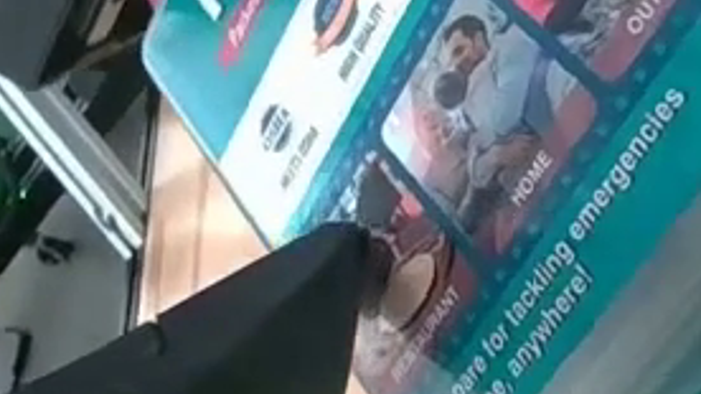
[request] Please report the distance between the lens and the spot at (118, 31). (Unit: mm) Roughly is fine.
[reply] 200
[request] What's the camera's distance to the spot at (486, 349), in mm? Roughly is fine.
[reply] 98
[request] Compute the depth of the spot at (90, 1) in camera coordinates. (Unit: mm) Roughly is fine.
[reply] 180
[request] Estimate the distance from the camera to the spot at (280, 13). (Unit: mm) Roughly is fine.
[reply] 128
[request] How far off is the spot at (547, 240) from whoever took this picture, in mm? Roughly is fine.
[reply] 92
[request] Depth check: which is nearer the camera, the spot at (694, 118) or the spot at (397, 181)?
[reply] spot at (694, 118)
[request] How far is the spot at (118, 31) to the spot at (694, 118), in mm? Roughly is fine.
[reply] 152
